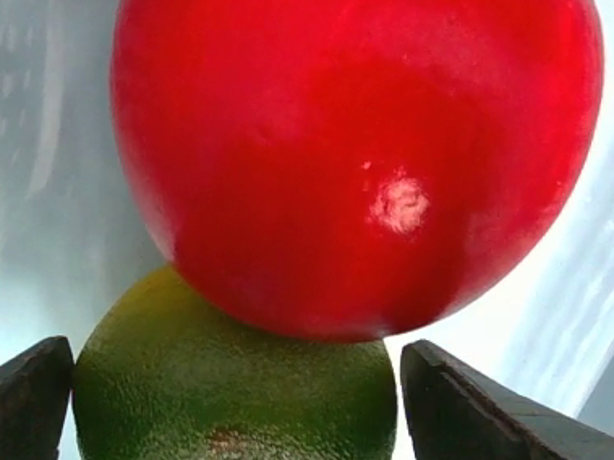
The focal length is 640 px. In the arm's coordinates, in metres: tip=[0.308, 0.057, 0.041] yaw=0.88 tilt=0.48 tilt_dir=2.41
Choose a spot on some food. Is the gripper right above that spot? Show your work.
Food: pixel (237, 444)
Where the gripper would land: (237, 357)
Error right in the image: about -0.001 m
Error up in the image: about 0.001 m
Image right, in the arm's axes = (cos(yaw), sin(yaw)) = (cos(0.88), sin(0.88)) = (0.637, 0.771)
Image up, in the arm's axes = (-sin(yaw), cos(yaw)) = (-0.771, 0.637)
Move = error right * image right + error up * image up = -0.001 * (0.637, 0.771) + 0.001 * (-0.771, 0.637) = (-0.001, 0.000) m
Goal = tip + move = (0.308, 0.057) + (-0.001, 0.000) = (0.307, 0.057) m
Distance to move = sqrt((-0.001)^2 + 0.000^2) = 0.001 m
Lined up (within 0.02 m)? 0.001 < 0.02, so yes
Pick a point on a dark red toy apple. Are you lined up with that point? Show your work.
Dark red toy apple: pixel (357, 81)
Where the gripper would land: (237, 357)
Error right in the image: about 0.015 m
Error up in the image: about 0.066 m
Image right, in the arm's axes = (cos(yaw), sin(yaw)) = (cos(0.88), sin(0.88)) = (0.637, 0.771)
Image up, in the arm's axes = (-sin(yaw), cos(yaw)) = (-0.771, 0.637)
Move = error right * image right + error up * image up = 0.015 * (0.637, 0.771) + 0.066 * (-0.771, 0.637) = (-0.041, 0.054) m
Goal = tip + move = (0.308, 0.057) + (-0.041, 0.054) = (0.267, 0.111) m
Distance to move = sqrt((-0.041)^2 + 0.054^2) = 0.068 m
Lined up (within 0.02 m)? 0.068 >= 0.02, so no
